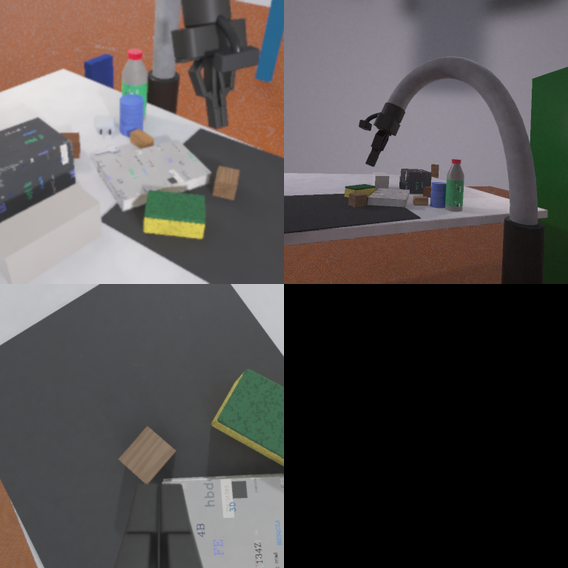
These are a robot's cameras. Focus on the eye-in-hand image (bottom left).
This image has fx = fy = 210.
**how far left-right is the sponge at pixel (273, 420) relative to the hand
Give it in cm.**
right 10.4 cm

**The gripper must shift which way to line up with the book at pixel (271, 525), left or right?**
right

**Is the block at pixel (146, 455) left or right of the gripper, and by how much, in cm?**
left 1.2 cm

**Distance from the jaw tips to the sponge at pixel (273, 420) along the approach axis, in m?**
around 0.091 m

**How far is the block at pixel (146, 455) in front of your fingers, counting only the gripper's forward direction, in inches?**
around 3.6 in

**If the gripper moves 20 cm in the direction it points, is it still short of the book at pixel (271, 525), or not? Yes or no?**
no

